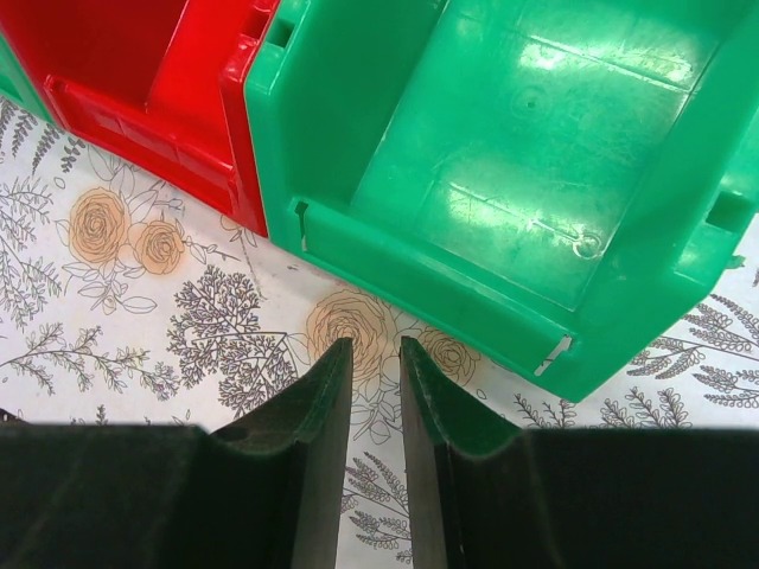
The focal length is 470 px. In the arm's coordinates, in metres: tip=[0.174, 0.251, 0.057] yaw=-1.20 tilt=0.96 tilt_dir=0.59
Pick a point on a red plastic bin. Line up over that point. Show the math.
Red plastic bin: pixel (140, 76)
Where the gripper would land: (408, 342)
Gap right in the image ≈ -0.125 m
Gap up in the image ≈ 0.124 m
Image right, in the arm's axes = (cos(yaw), sin(yaw)) = (cos(-1.20), sin(-1.20)) = (0.362, -0.932)
Image up, in the arm's axes = (-sin(yaw), cos(yaw)) = (0.932, 0.362)
Move = gap right × image right + gap up × image up = -0.125 × (0.362, -0.932) + 0.124 × (0.932, 0.362) = (0.070, 0.161) m
New position = tip + move = (0.174, 0.251) + (0.070, 0.161) = (0.244, 0.412) m
Distance to move = √(0.070² + 0.161²) = 0.176 m
Lined up before the move (within 0.02 m)? 0.176 ≥ 0.02, so no
